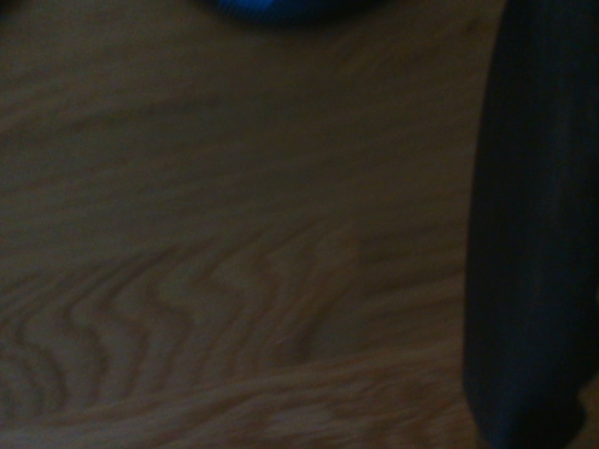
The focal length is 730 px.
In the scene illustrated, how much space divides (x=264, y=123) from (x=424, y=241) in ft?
0.207

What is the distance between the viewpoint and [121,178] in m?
0.229

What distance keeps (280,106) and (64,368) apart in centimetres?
10.6

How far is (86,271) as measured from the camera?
22.9 centimetres

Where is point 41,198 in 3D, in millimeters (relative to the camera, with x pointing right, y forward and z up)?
(-80, 228, 8)

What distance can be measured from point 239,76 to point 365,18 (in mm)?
44

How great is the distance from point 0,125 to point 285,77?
8.9 cm

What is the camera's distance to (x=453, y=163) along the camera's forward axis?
9.15 inches

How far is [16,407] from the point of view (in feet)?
0.747

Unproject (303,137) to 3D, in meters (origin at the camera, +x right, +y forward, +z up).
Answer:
(0.001, 0.231, 0.028)

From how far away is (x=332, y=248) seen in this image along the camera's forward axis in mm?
231

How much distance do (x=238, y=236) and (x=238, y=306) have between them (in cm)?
2.2

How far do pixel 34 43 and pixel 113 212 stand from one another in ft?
0.189

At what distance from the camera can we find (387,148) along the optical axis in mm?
232

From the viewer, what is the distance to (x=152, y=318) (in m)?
0.229

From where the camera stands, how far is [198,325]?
0.230 m

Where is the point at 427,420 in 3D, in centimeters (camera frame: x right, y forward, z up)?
(4.0, 23.2, -6.2)

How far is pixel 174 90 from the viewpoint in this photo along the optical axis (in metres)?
0.229
